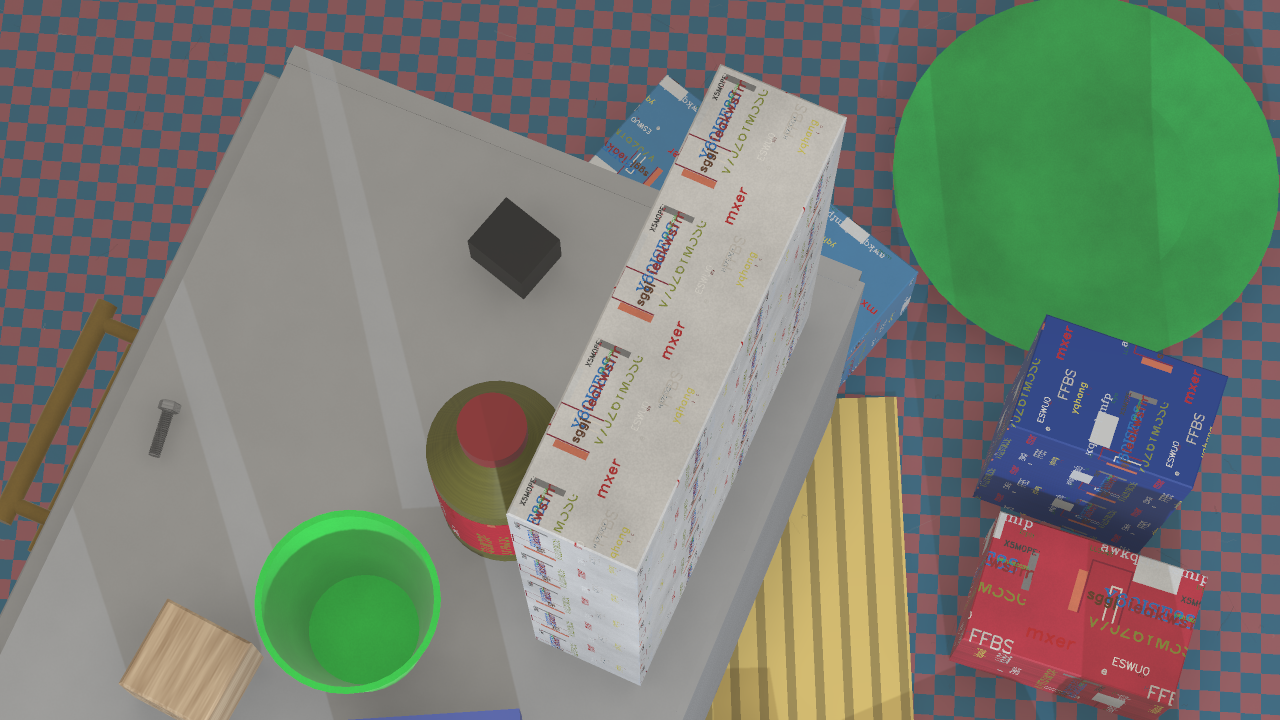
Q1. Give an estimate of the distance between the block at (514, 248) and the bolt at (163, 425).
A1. approx. 0.19 meters

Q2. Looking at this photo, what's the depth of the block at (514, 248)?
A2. approx. 1.33 meters

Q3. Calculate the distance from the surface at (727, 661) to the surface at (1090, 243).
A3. approx. 0.33 meters

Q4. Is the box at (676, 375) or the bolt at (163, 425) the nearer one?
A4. the box

